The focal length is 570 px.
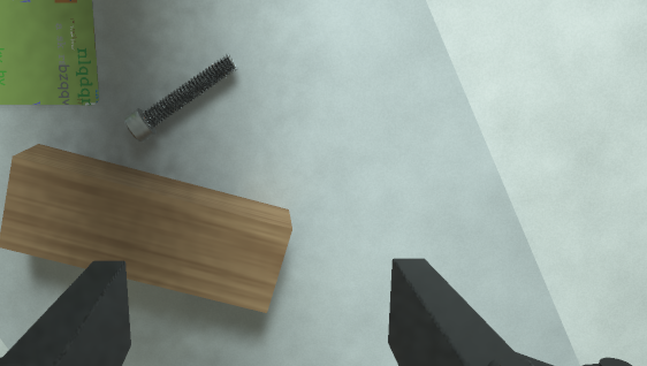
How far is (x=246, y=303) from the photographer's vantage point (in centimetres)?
23.4

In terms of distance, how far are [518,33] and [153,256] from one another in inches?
6.90

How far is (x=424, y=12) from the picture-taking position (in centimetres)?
24.1

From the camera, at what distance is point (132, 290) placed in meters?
0.26

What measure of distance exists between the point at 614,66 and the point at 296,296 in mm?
168

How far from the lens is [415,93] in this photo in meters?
0.25

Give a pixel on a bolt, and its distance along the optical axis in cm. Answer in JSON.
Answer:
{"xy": [176, 99], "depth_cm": 22.8}

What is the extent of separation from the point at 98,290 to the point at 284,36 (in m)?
0.15

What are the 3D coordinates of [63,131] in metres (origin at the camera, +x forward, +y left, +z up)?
(0.235, 0.110, 0.022)

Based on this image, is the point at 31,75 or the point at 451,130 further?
the point at 451,130

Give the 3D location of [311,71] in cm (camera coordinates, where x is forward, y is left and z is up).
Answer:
(24.2, 0.5, 4.6)

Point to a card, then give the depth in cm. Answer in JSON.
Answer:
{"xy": [25, 16], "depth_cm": 22.2}

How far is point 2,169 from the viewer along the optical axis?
0.774ft

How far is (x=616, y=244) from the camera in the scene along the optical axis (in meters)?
0.28

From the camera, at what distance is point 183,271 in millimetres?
227

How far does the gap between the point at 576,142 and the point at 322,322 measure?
138mm

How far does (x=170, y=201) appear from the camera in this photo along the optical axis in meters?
0.22

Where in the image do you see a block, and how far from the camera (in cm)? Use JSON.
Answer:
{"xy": [144, 226], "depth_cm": 22.1}

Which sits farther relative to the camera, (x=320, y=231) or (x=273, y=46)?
(x=320, y=231)
